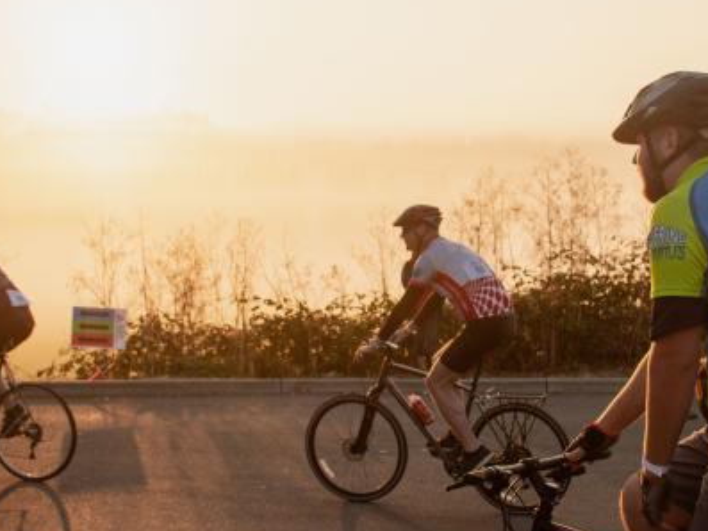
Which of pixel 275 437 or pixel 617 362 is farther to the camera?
pixel 617 362

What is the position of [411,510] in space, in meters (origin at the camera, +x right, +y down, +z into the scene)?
(0.38, 1.66, 8.60)

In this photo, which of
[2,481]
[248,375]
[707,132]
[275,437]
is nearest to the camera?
[707,132]

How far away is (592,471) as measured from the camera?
9.94m

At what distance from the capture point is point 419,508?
865 cm

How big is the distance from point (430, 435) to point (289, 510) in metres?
1.10

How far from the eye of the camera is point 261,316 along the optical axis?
49.7 feet

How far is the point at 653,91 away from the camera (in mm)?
3402

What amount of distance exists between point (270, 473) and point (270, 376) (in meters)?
5.17

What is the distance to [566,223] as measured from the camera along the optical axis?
16117mm

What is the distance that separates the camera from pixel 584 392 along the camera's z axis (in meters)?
13.9

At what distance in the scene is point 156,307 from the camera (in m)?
15.4

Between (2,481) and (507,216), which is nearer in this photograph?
(2,481)

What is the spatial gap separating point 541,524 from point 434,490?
574cm

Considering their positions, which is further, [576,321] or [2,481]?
[576,321]

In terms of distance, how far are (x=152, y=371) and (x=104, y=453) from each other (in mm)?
4441

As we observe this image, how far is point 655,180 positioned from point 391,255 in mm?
12535

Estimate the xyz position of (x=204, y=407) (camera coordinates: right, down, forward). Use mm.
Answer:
(-1521, 1438, 12858)

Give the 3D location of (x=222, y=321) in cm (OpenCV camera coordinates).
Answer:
(-160, 68, 1532)

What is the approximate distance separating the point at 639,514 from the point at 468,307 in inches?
203

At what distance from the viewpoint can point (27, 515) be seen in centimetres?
831

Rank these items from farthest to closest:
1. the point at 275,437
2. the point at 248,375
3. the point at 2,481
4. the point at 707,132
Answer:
1. the point at 248,375
2. the point at 275,437
3. the point at 2,481
4. the point at 707,132

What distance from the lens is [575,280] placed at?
1575 cm
